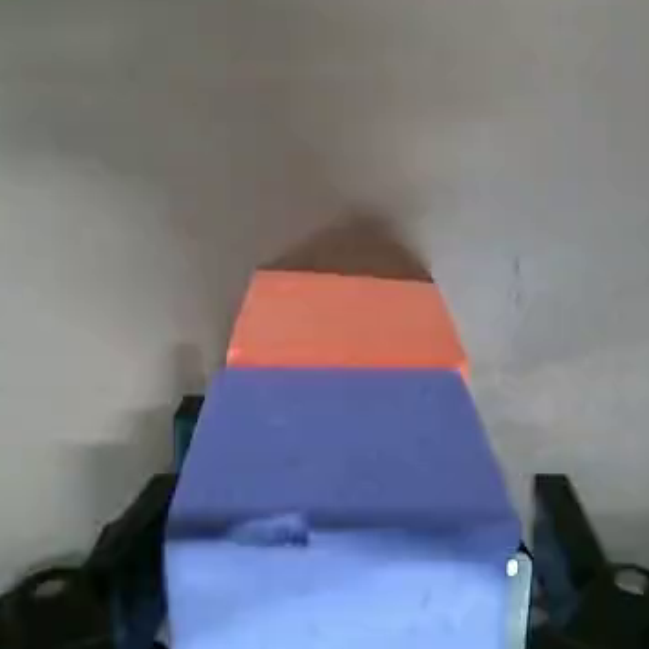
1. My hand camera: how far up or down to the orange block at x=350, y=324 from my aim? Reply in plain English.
To line the gripper up with the orange block at x=350, y=324 in its own frame, it must move 2.7 centimeters up.
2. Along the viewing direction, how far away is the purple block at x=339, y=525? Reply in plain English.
In camera coordinates, the purple block at x=339, y=525 has a depth of 11.5 centimeters.
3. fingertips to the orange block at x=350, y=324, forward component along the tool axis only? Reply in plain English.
Along where the gripper points, the separation between its tips and the orange block at x=350, y=324 is 4.6 centimeters.
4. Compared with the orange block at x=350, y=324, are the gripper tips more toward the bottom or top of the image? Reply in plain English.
The gripper tips are nearer the bottom of the image than the orange block at x=350, y=324.
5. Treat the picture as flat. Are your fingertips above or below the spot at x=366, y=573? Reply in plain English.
In the picture, the fingertips are above the spot at x=366, y=573.
